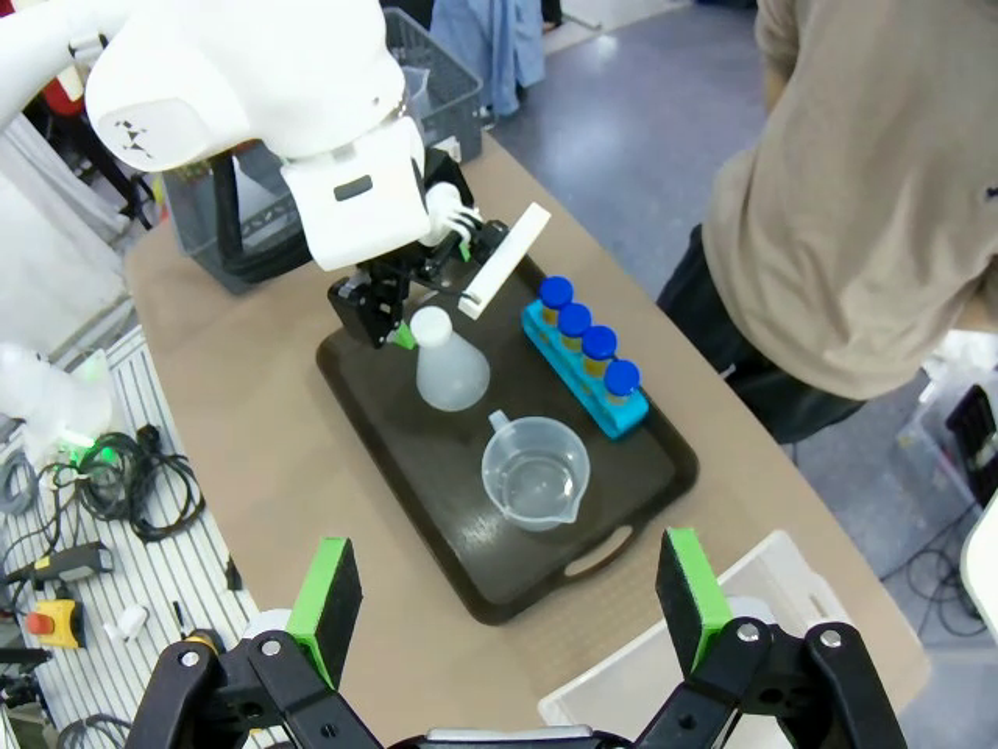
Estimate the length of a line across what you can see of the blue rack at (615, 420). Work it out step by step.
Real size ≈ 17.7 cm
Edge pixels: (523, 312), (636, 425)
Size in pixels = √((636 - 523)² + (425 - 312)²) = 160 px
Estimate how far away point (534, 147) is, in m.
1.966
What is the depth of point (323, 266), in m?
0.293
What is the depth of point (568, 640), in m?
0.543
